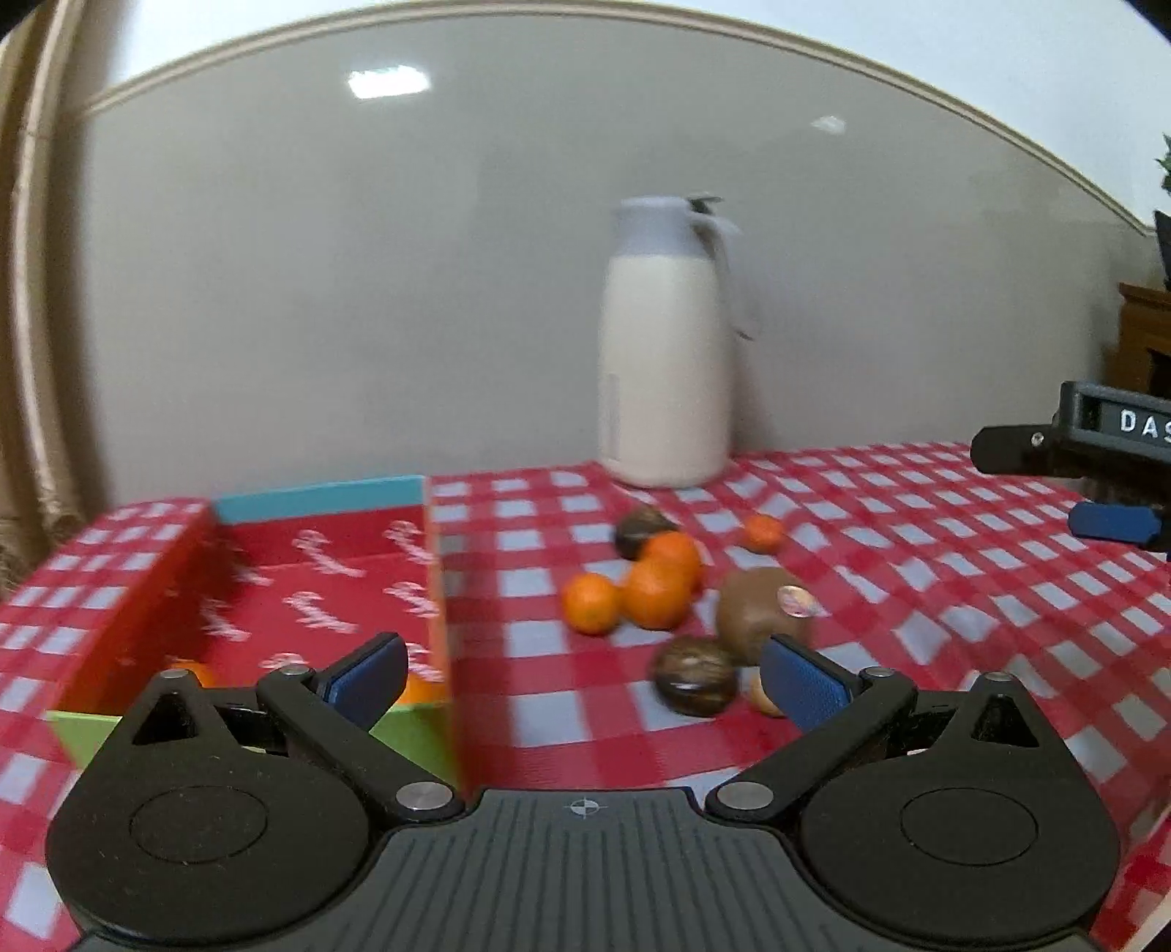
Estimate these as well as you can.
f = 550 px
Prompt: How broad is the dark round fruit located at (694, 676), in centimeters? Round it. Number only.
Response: 4

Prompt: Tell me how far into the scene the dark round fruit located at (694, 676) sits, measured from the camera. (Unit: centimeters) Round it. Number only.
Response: 22

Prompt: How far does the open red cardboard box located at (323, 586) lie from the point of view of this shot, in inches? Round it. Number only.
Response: 13

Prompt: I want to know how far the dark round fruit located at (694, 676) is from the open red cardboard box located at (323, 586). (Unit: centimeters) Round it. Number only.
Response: 24

